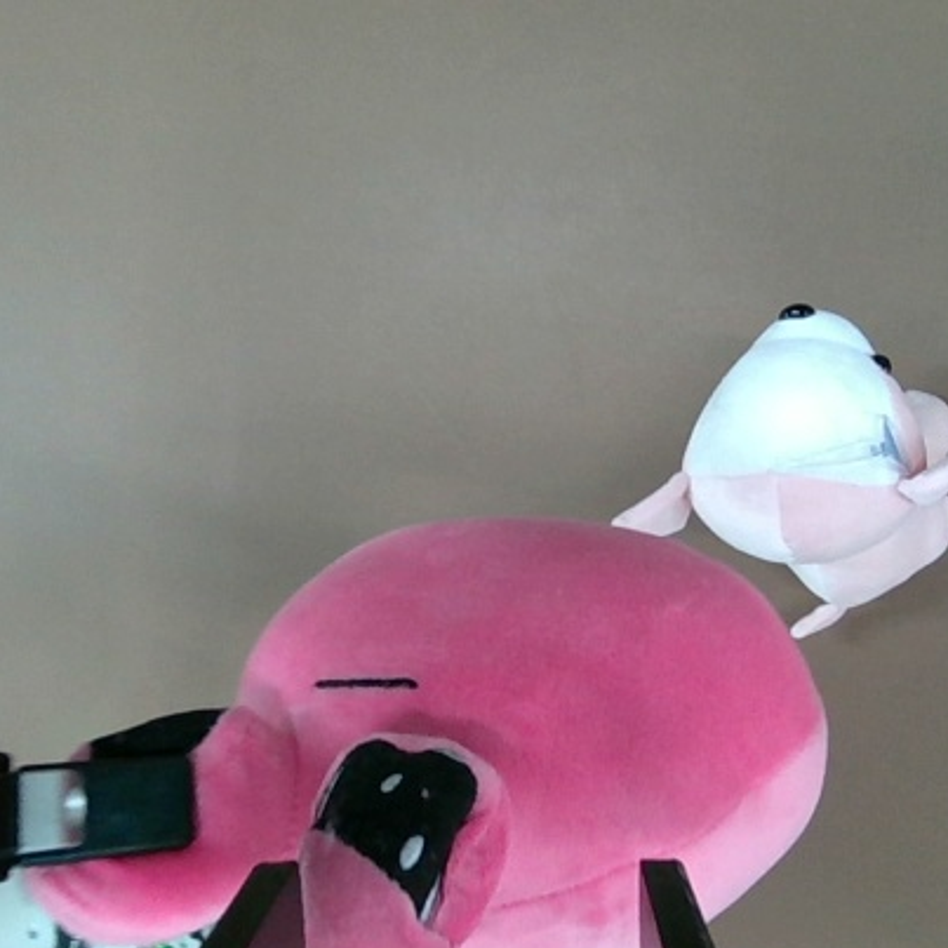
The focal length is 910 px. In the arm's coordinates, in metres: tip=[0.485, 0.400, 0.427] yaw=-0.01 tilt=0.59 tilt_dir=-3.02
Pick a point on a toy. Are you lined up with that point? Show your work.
Toy: pixel (822, 469)
Where the gripper would land: (698, 723)
Offset right in the picture ≈ -0.013 m (measured in the arm's xy plane; from this camera angle, the point appears right of the landing spot)
Offset up in the picture ≈ 0.059 m
Picture right, in the arm's axes = (cos(yaw), sin(yaw)) = (cos(-0.01), sin(-0.01)) = (1.000, -0.010)
Picture up, in the arm's axes = (-sin(yaw), cos(yaw)) = (0.010, 1.000)
Move = offset right · picture right + offset up · picture up = -0.013 · (1.000, -0.010) + 0.059 · (0.010, 1.000) = (-0.012, 0.059) m
New position = tip + move = (0.485, 0.400) + (-0.012, 0.059) = (0.473, 0.459) m
Distance to move = √((-0.012)² + 0.059²) = 0.060 m
Lined up (within 0.02 m)? 0.060 ≥ 0.02, so no
